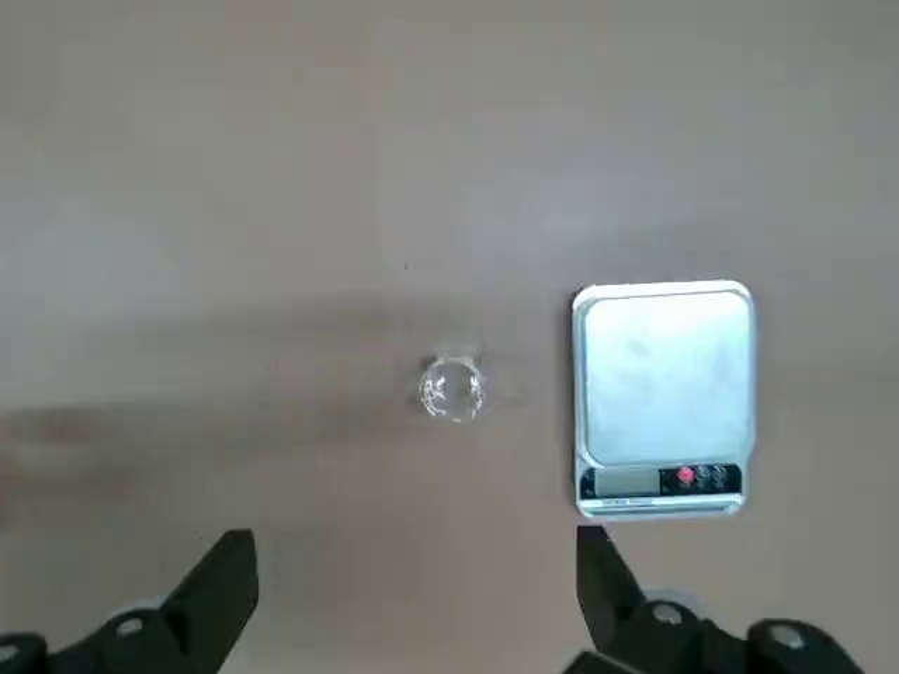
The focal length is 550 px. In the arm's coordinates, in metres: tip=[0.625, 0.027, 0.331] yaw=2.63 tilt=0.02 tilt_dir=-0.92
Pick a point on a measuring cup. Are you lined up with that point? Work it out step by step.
Measuring cup: pixel (453, 389)
Where the gripper would land: (449, 362)
Gap right in the image ≈ 0.003 m
Gap up in the image ≈ -0.024 m
Image right, in the arm's axes = (cos(yaw), sin(yaw)) = (cos(2.63), sin(2.63)) = (-0.872, 0.490)
Image up, in the arm's axes = (-sin(yaw), cos(yaw)) = (-0.490, -0.872)
Move = gap right * image right + gap up * image up = 0.003 * (-0.872, 0.490) + (-0.024) * (-0.490, -0.872) = (0.009, 0.022) m
Goal = tip + move = (0.625, 0.027) + (0.009, 0.022) = (0.634, 0.049) m
Distance to move = sqrt(0.009^2 + 0.022^2) = 0.024 m
Lined up (within 0.02 m)? 0.024 >= 0.02, so no
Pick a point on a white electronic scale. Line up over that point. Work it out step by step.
White electronic scale: pixel (663, 398)
Where the gripper would land: (449, 362)
Gap right in the image ≈ 0.175 m
Gap up in the image ≈ -0.027 m
Image right, in the arm's axes = (cos(yaw), sin(yaw)) = (cos(2.63), sin(2.63)) = (-0.872, 0.490)
Image up, in the arm's axes = (-sin(yaw), cos(yaw)) = (-0.490, -0.872)
Move = gap right * image right + gap up * image up = 0.175 * (-0.872, 0.490) + (-0.027) * (-0.490, -0.872) = (-0.139, 0.109) m
Goal = tip + move = (0.625, 0.027) + (-0.139, 0.109) = (0.486, 0.136) m
Distance to move = sqrt((-0.139)^2 + 0.109^2) = 0.177 m
Lined up already (within 0.02 m)? 0.177 >= 0.02, so no
